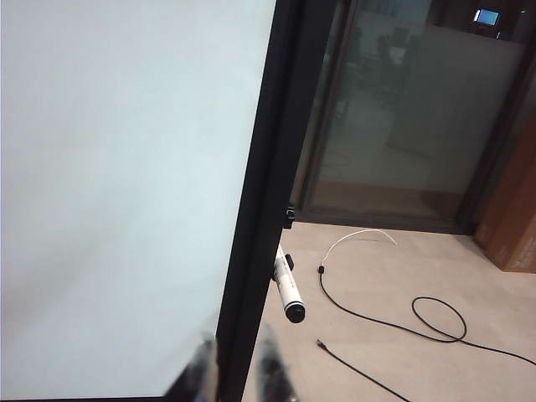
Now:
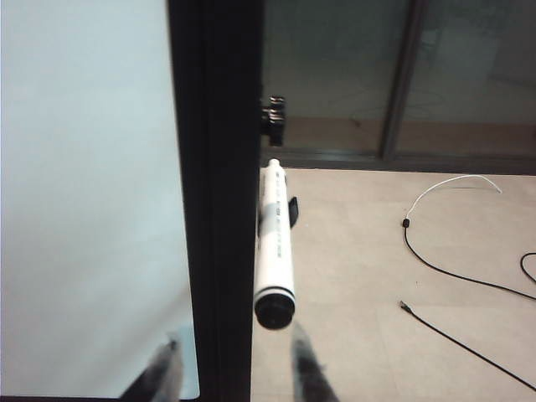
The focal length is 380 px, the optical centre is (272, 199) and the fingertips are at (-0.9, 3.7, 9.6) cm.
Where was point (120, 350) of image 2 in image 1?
[165, 355]
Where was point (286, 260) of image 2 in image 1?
[296, 288]
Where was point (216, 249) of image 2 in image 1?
[247, 285]
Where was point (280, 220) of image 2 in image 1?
[286, 268]
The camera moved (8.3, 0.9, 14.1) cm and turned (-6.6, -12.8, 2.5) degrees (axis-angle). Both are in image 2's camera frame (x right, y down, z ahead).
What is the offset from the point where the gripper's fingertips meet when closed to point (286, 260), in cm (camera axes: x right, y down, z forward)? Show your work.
Match in image 1: (296, 288)
Lens distortion: small
Corrected for the turn = (296, 288) rotated by (6.6, 12.8, -2.5) degrees = (386, 242)
Shift in x = 386 - 286 = 100 px
Pixels from centre = 386 - 272 = 114 px
Depth = (focal length × move right - pixels from centre × move ahead) / shift = (380 × 8.3 - 114 × 14.1) / 100 = (3154 - 1607.4) / 100 = 1546.6 / 100 = 15.5 cm
Right of the camera = (x - centre x) × depth / focal length = (286 - 272) × 15.5 / 380 = 0.6 cm
Down from the camera = (y - centre y) × depth / focal length = (260 - 199) × 15.5 / 380 = 2.5 cm
Offset = (right, down, depth) - fingertips = (0.6, 2.5, 15.5) - (-0.9, 3.7, 9.6) = (1.5, -1.2, 5.9) cm
If I closed now, would that point be between the fingertips? no
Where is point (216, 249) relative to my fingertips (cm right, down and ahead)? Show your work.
Match in image 1: (247, 285)
Lens distortion: small
Corrected for the turn = (247, 285) rotated by (6.6, 12.8, -2.5) degrees = (335, 240)
Shift in x = 335 - 216 = 119 px
Pixels from centre = 335 - 272 = 63 px
Depth = (focal length × move right - pixels from centre × move ahead) / shift = (380 × 8.3 - 63 × 14.1) / 119 = (3154 - 888.3) / 119 = 2265.7 / 119 = 19.0 cm
Right of the camera = (x - centre x) × depth / focal length = (216 - 272) × 19.0 / 380 = -2.8 cm
Down from the camera = (y - centre y) × depth / focal length = (249 - 199) × 19.0 / 380 = 2.5 cm
Offset = (right, down, depth) - fingertips = (-2.8, 2.5, 19.0) - (-0.9, 3.7, 9.6) = (-1.9, -1.2, 9.4) cm
If I closed now, would that point be between the fingertips? no
